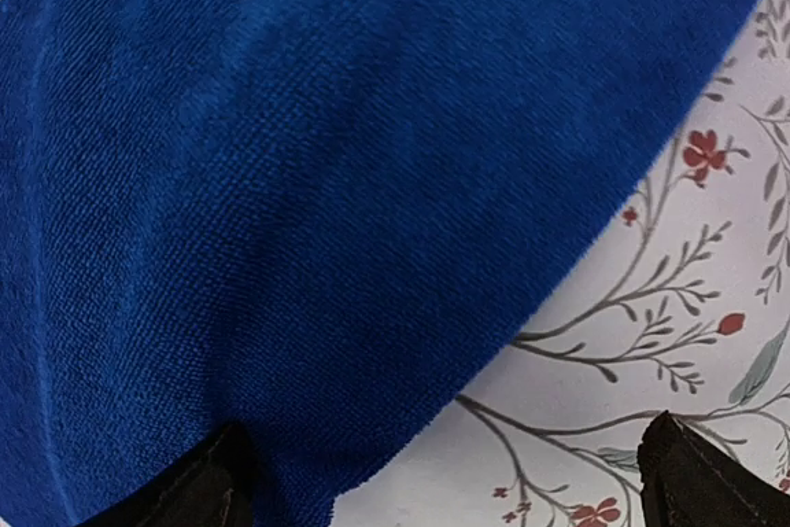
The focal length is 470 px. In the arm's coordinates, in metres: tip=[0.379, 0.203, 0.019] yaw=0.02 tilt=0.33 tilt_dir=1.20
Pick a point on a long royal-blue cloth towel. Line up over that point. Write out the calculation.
Long royal-blue cloth towel: pixel (321, 126)
Where the gripper would land: (441, 427)
Offset right in the picture ≈ -0.021 m
Offset up in the picture ≈ 0.069 m
Picture right, in the arm's axes = (cos(yaw), sin(yaw)) = (cos(0.02), sin(0.02)) = (1.000, 0.020)
Picture up, in the arm's axes = (-sin(yaw), cos(yaw)) = (-0.020, 1.000)
Move = offset right × picture right + offset up × picture up = -0.021 × (1.000, 0.020) + 0.069 × (-0.020, 1.000) = (-0.022, 0.069) m
New position = tip + move = (0.379, 0.203) + (-0.022, 0.069) = (0.357, 0.272) m
Distance to move = √((-0.022)² + 0.069²) = 0.072 m
Lined up already (within 0.02 m)? 0.072 ≥ 0.02, so no
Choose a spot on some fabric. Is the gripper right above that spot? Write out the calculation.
Fabric: pixel (757, 201)
Where the gripper would land: (441, 427)
Offset right in the picture ≈ 0.086 m
Offset up in the picture ≈ 0.051 m
Picture right, in the arm's axes = (cos(yaw), sin(yaw)) = (cos(0.02), sin(0.02)) = (1.000, 0.020)
Picture up, in the arm's axes = (-sin(yaw), cos(yaw)) = (-0.020, 1.000)
Move = offset right × picture right + offset up × picture up = 0.086 × (1.000, 0.020) + 0.051 × (-0.020, 1.000) = (0.085, 0.053) m
New position = tip + move = (0.379, 0.203) + (0.085, 0.053) = (0.464, 0.256) m
Distance to move = √(0.085² + 0.053²) = 0.100 m
Lined up (within 0.02 m)? 0.100 ≥ 0.02, so no
